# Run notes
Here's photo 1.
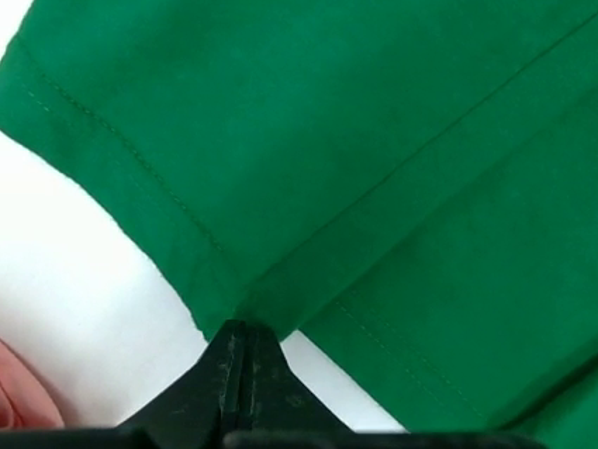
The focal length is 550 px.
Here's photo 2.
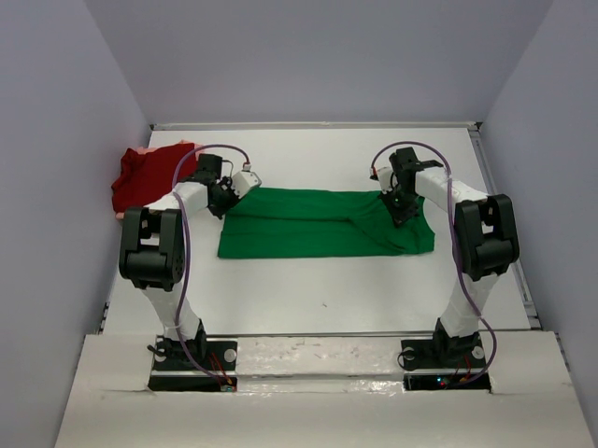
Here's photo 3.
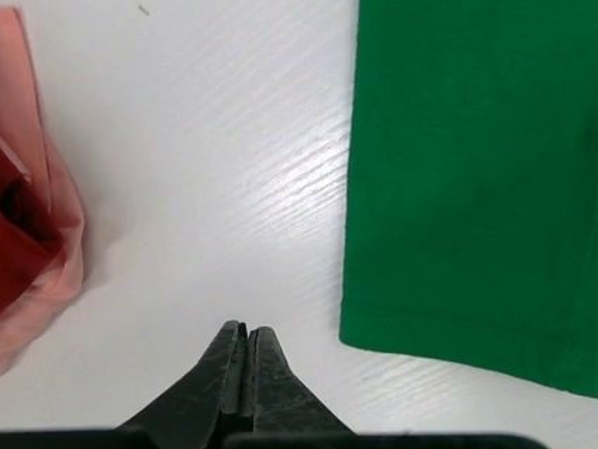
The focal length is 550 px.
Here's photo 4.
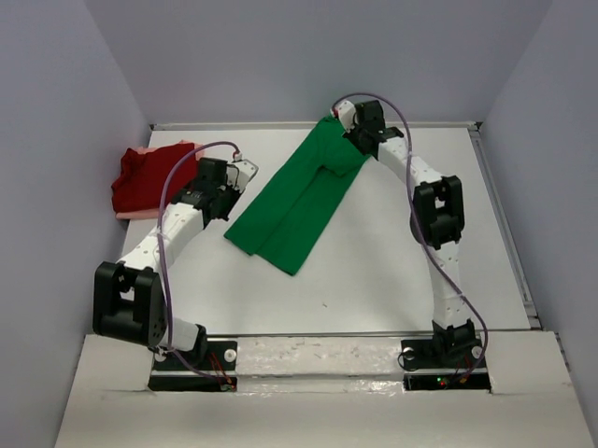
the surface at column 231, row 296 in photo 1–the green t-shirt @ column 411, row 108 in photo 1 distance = 6.8 cm.
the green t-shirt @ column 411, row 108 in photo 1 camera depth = 13.0 cm.
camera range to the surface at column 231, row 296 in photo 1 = 15.2 cm.
